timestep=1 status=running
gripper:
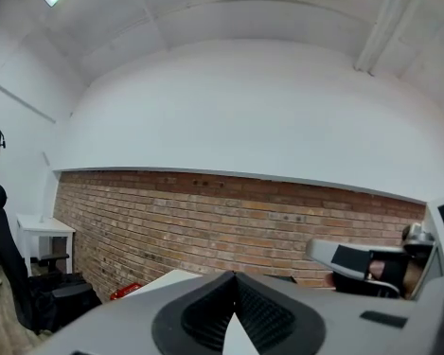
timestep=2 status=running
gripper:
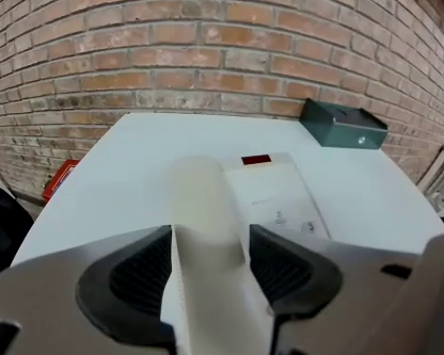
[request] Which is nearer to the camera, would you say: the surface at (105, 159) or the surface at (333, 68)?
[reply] surface at (105, 159)
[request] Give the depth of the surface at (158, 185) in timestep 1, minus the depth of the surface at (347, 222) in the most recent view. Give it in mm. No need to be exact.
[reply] 861
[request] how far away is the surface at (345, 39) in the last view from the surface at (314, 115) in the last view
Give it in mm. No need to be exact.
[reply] 249
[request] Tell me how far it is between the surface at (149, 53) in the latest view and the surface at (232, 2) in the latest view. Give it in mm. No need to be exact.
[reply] 239
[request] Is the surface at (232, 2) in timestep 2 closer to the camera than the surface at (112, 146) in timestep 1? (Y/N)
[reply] Y
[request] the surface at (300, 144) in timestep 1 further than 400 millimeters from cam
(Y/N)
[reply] Y
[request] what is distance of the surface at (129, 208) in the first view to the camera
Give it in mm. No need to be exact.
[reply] 1086
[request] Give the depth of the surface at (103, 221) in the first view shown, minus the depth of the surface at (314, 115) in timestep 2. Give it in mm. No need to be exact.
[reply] 718
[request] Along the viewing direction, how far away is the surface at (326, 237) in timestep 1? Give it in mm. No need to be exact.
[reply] 739
